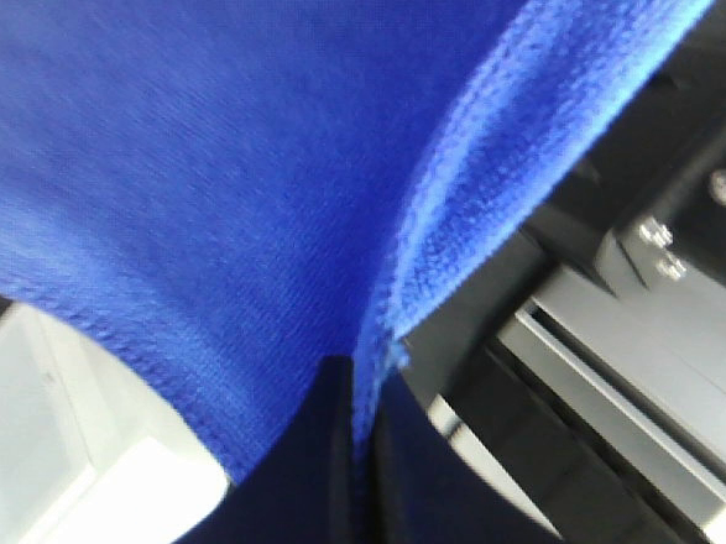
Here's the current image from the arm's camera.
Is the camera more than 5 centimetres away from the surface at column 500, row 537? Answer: Yes.
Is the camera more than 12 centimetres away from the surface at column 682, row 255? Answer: Yes.
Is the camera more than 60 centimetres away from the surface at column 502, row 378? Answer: No.
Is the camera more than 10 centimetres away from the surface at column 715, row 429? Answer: Yes.
